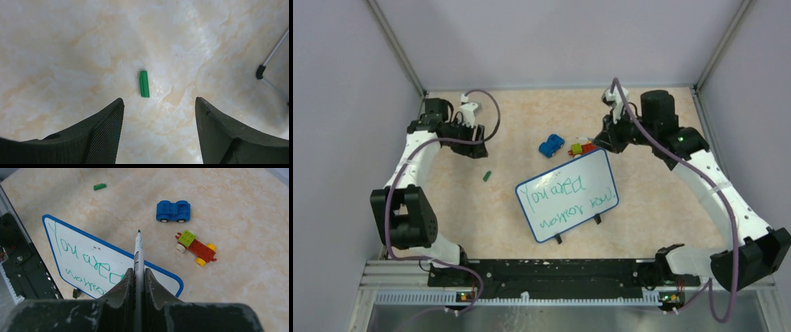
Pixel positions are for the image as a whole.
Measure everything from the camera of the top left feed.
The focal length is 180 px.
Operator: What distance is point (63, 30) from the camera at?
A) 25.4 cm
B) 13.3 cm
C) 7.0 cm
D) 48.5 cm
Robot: A)
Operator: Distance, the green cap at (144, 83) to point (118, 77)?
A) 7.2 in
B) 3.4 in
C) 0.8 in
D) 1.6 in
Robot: D)
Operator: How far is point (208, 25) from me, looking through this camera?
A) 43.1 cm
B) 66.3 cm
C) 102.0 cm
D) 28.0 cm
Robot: D)
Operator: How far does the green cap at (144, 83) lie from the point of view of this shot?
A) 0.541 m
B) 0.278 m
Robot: B)
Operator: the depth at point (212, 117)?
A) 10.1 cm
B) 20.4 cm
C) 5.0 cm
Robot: A)
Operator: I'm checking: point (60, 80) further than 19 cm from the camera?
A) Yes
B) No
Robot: A)
